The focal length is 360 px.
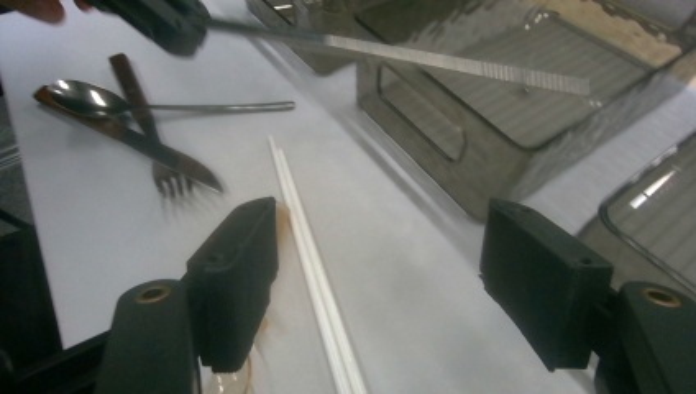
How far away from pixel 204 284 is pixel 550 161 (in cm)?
20.8

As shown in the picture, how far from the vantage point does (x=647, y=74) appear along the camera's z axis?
0.205 metres

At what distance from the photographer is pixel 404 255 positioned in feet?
0.741

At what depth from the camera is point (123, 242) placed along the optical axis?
232mm

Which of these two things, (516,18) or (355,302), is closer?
(355,302)

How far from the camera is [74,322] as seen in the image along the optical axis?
7.99 inches

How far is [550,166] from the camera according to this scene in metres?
0.219

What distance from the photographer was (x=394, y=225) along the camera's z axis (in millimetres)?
238

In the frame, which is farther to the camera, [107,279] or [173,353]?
[107,279]

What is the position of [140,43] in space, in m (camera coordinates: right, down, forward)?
(-0.206, -0.153, 0.353)

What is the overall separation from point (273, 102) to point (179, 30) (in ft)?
0.431

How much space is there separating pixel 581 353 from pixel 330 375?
0.469 feet

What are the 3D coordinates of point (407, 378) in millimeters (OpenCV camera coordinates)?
(32, 95, 186)

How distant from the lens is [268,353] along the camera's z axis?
0.635ft

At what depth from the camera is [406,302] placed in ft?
0.686

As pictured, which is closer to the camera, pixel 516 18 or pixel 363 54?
pixel 363 54

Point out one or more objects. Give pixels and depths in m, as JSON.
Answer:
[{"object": "fork", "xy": [168, 174], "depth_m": 0.260}, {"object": "metal spoon", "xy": [84, 99], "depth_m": 0.272}, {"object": "brown-handled knife", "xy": [132, 138], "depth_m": 0.275}]

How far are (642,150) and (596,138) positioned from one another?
65 mm
